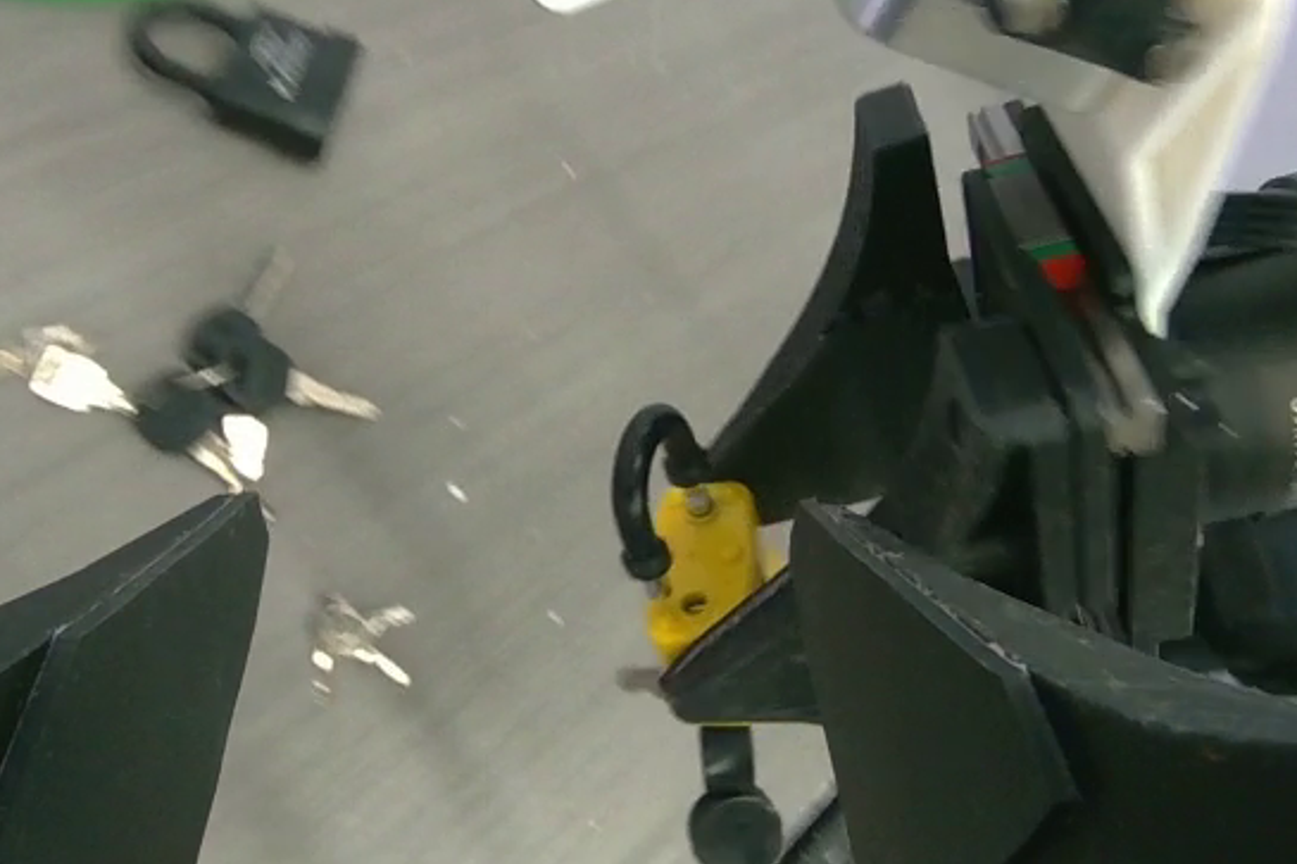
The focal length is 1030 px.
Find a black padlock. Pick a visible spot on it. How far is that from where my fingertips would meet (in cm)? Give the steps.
Where the fingertips would meet: pixel (520, 517), depth: about 14.9 cm
Black padlock: pixel (272, 91), depth: about 40.6 cm
Forward = object depth - fingertip depth = 40.6 - 14.9 = 25.7 cm
Right of the fingertips: about -10.4 cm
Down from the fingertips: about -13.7 cm
Straight-line distance = sqrt(forward^2 + right^2 + down^2) = sqrt(25.7^2 + (-10.4)^2 + (-13.7)^2) = 30.9 cm
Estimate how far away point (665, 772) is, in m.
0.402
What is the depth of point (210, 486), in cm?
36.6
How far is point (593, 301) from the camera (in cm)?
46.9
